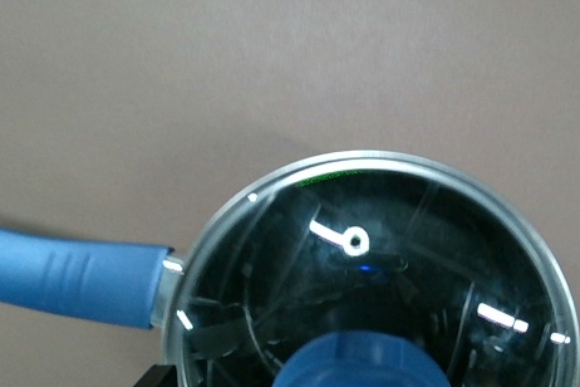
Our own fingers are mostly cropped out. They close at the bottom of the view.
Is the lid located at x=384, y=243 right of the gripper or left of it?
Should be right.

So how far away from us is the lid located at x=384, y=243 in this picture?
That's 19.8 centimeters.

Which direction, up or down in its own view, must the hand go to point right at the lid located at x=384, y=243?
That's a move up.

